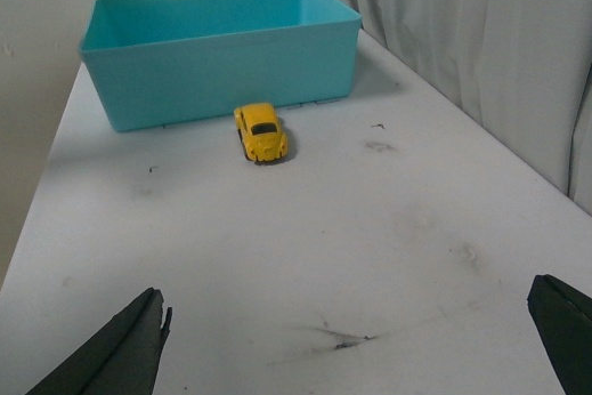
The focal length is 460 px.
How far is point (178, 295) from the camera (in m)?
0.341
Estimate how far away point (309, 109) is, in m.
0.580
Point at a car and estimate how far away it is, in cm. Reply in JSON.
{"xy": [264, 140], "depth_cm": 47.7}
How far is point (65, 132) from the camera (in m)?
0.565
